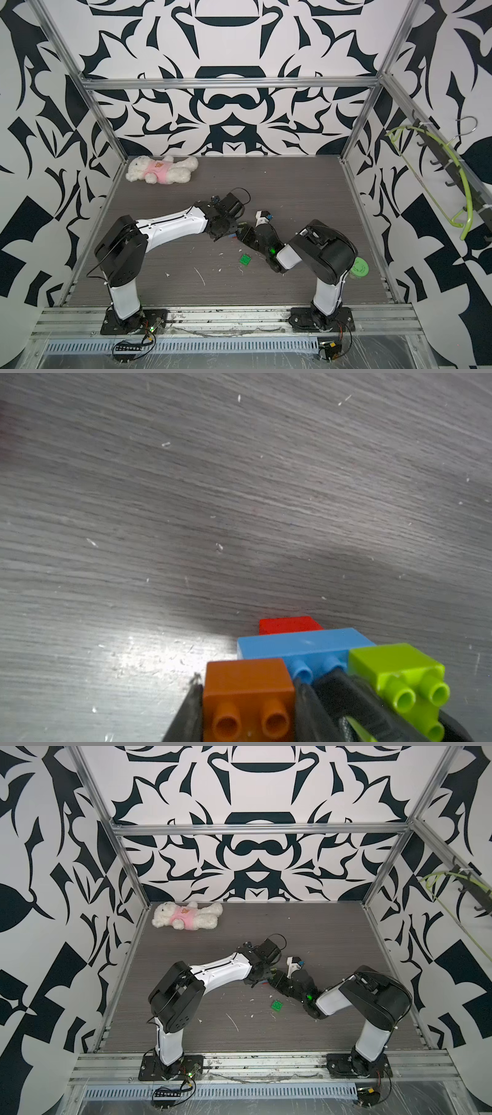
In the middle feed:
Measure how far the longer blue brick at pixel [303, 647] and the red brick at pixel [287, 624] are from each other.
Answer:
3.2 centimetres.
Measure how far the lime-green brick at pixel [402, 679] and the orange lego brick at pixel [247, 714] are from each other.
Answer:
5.9 centimetres.
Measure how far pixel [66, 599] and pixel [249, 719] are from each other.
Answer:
10.1 centimetres.
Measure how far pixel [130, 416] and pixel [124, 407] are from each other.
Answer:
0.4 centimetres.
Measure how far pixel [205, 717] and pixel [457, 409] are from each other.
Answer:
20.7 centimetres.
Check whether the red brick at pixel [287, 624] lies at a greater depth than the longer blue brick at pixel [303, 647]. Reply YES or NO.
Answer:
YES.
